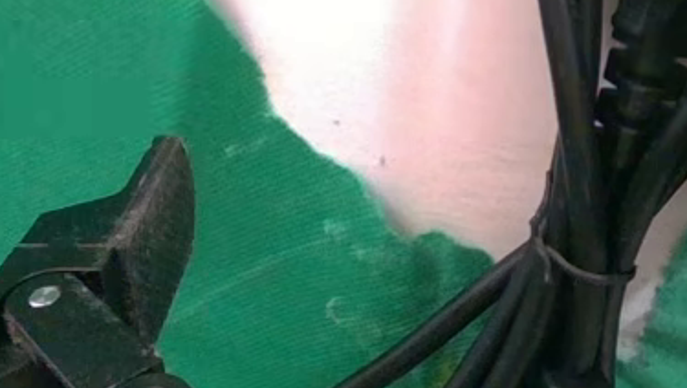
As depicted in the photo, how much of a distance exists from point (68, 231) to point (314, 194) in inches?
2.96

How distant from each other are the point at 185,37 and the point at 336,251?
0.06 meters

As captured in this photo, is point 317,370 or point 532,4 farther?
point 317,370

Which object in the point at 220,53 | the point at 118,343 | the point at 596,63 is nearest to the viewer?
the point at 118,343

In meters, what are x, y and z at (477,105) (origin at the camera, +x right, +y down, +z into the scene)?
(0.030, -0.020, 0.174)

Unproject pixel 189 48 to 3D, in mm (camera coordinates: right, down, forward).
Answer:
(-36, -35, 189)

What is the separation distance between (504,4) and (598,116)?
3.4cm

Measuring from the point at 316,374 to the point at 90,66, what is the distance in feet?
0.32

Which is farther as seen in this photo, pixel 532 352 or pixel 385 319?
pixel 385 319

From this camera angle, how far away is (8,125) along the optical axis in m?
0.21

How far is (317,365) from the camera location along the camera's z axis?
21.5 centimetres

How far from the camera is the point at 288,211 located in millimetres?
198

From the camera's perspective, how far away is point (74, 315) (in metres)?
0.10

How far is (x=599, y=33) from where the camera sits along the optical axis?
0.14m

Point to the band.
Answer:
[594,277]

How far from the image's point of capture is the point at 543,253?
150mm

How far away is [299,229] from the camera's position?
19.9 centimetres

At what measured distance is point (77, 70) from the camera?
202mm
